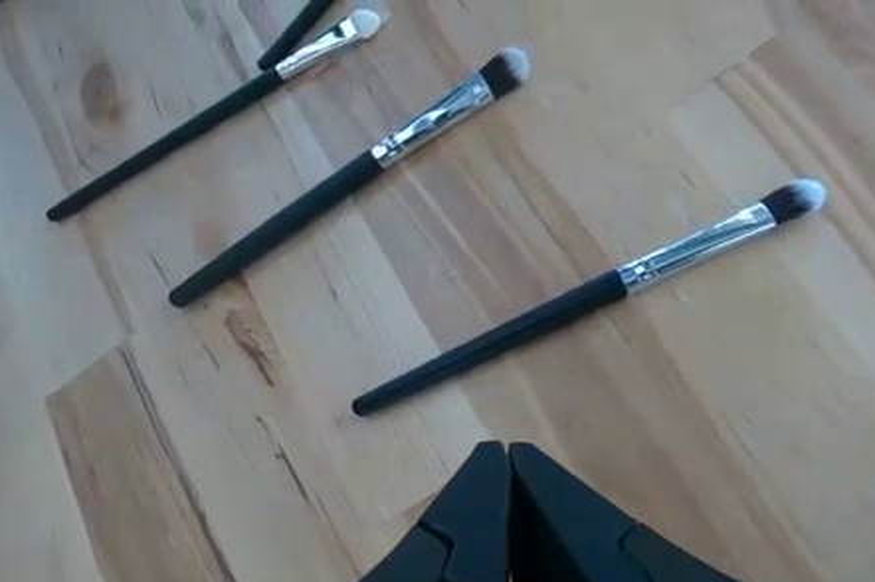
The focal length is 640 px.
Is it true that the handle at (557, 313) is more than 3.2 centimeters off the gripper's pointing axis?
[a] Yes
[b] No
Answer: b
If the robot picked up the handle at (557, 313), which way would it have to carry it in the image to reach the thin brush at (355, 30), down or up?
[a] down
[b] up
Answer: b
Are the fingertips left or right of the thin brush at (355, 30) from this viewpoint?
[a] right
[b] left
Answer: a
